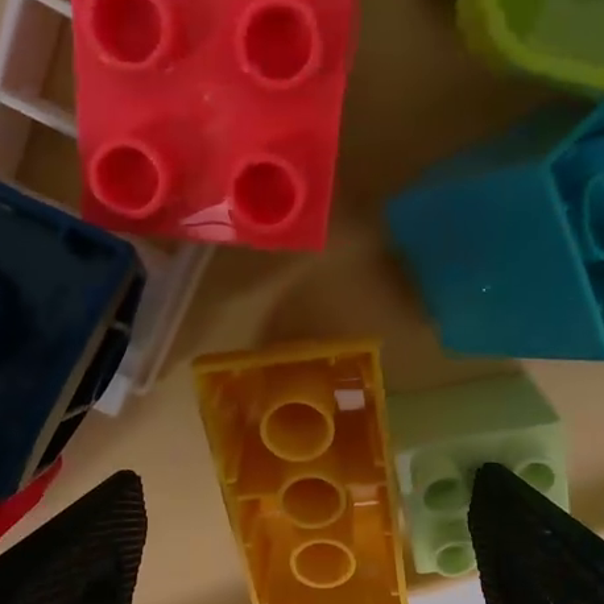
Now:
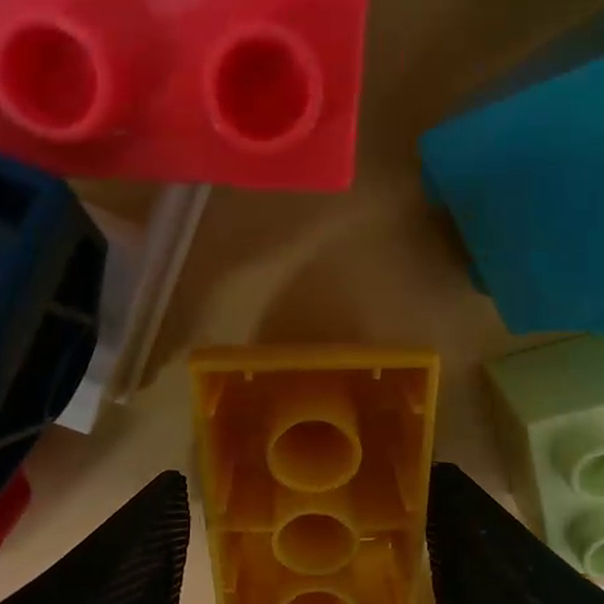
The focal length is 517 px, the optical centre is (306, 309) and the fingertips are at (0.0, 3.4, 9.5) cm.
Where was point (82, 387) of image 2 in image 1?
[114, 380]
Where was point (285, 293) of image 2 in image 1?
[277, 311]
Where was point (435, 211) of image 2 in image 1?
[396, 257]
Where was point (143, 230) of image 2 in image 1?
[170, 258]
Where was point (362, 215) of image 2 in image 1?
[340, 254]
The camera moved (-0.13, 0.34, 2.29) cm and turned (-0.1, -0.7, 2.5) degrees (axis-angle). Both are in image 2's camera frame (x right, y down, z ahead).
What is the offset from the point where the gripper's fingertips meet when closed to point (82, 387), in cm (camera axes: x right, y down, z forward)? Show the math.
In image 1: (114, 380)
Lens distortion: small
With the camera's turn undone = (114, 380) rotated by (0.1, 0.7, -2.5) degrees = (124, 387)
Disparity in x = 124 - 82 = 42 px
Pixels from centre = 124 - 306 = -182 px
Depth = (focal length × move right - pixels from centre × move ahead) / disparity = (517 × (-0.13) - (-182) × 2.29) / 42 = (-67.21 - (-416.78)) / 42 = 349.57 / 42 = 8.3 cm
Right of the camera = (x - centre x) × depth / focal length = (82 - 306) × 8.3 / 517 = -3.6 cm
Down from the camera = (y - centre y) × depth / focal length = (387 - 309) × 8.3 / 517 = 1.3 cm
From the fingertips = (right, down, depth) - fingertips = (-3.6, 1.3, 8.3) - (0.0, 3.4, 9.5) = (-3.6, -2.1, -1.2) cm
Between the fingers? no
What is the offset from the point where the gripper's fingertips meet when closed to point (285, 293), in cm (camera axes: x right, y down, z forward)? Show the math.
In image 1: (277, 311)
Lens distortion: small
With the camera's turn undone = (277, 311) rotated by (0.1, 0.7, -2.5) degrees = (283, 311)
Disparity in y = 311 - 293 = 18 px
Pixels from centre = 311 - 309 = 2 px
Depth = (focal length × move down - pixels from centre × move ahead) / disparity = (517 × 0.34 - 2 × 2.29) / 18 = (175.78 - 4.58) / 18 = 171.2 / 18 = 9.5 cm
Right of the camera = (x - centre x) × depth / focal length = (285 - 306) × 9.5 / 517 = -0.4 cm
Down from the camera = (y - centre y) × depth / focal length = (293 - 309) × 9.5 / 517 = -0.3 cm
From the fingertips = (right, down, depth) - fingertips = (-0.4, -0.3, 9.5) - (0.0, 3.4, 9.5) = (-0.4, -3.7, 0.0) cm
Between the fingers? no
